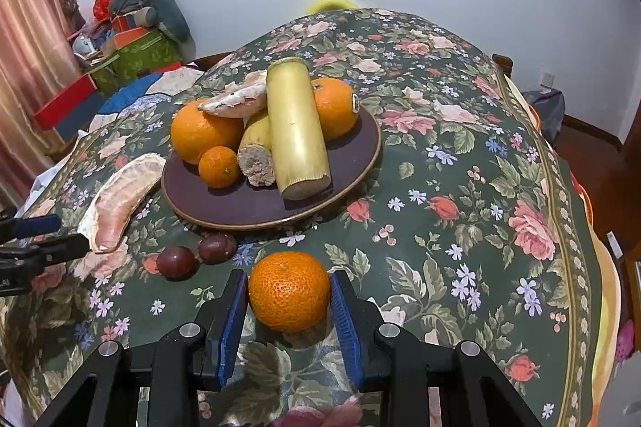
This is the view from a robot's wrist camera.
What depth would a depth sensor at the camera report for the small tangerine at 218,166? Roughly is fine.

Roughly 8 inches

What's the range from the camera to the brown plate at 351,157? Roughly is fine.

Roughly 8 inches

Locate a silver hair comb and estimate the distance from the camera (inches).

I don't see the silver hair comb anywhere in the frame.

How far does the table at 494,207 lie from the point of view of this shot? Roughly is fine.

Roughly 7 inches

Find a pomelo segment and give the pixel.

236,99

